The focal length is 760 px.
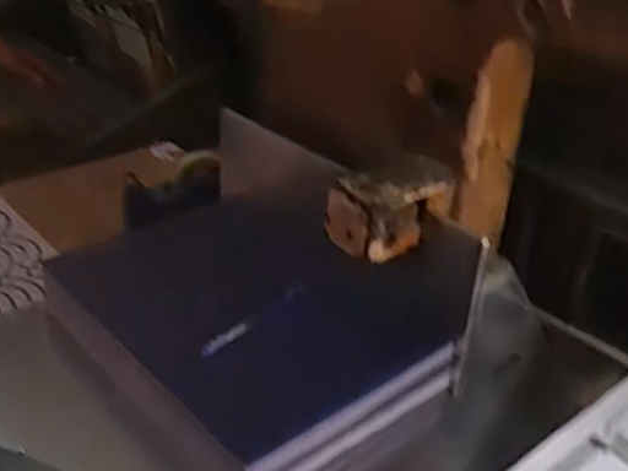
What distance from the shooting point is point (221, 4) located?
130.6 cm

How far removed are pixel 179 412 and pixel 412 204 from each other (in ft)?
0.916

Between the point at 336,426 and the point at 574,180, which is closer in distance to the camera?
the point at 336,426

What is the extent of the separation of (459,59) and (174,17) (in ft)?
2.666

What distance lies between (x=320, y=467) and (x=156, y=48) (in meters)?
0.954

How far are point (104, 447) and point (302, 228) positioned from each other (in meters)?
0.334

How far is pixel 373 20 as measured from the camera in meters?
0.689

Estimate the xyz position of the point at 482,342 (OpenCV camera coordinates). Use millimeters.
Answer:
(153, 97, 698)

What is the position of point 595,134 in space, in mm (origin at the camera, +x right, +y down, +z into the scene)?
(263, -95, 727)

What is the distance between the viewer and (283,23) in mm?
743

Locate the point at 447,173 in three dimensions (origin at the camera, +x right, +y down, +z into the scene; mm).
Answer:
(115, -53, 663)

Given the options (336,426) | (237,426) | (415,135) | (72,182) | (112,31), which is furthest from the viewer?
(112,31)

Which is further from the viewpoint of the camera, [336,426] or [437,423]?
[437,423]

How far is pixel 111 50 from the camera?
155.1 cm

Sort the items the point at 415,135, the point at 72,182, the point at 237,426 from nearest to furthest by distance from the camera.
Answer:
the point at 415,135, the point at 237,426, the point at 72,182

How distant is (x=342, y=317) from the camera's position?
0.914 m

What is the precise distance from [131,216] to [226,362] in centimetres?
25.2

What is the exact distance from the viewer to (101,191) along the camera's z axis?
41.19 inches

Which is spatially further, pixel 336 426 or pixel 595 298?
pixel 595 298

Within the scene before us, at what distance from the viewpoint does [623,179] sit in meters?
0.729

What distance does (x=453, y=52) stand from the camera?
645 mm

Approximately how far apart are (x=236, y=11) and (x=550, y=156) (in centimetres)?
74.4

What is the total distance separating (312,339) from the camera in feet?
2.823
